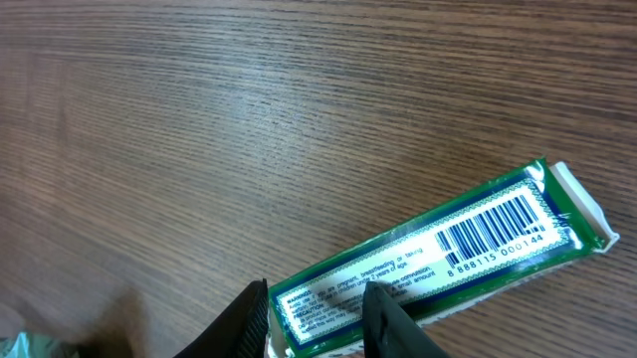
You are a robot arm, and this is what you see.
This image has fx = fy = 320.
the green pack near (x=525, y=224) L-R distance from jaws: 2.0 in to the right.
